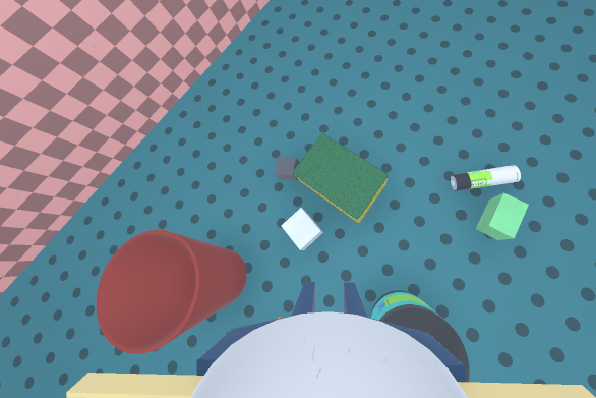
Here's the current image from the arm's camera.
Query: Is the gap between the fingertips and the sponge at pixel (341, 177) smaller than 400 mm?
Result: yes
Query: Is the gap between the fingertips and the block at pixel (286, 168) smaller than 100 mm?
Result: no
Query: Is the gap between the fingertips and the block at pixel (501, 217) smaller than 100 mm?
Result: no
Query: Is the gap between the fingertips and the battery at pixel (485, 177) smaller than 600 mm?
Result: yes
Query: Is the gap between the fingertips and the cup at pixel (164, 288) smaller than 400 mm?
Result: yes
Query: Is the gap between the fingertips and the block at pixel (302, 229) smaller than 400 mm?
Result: yes
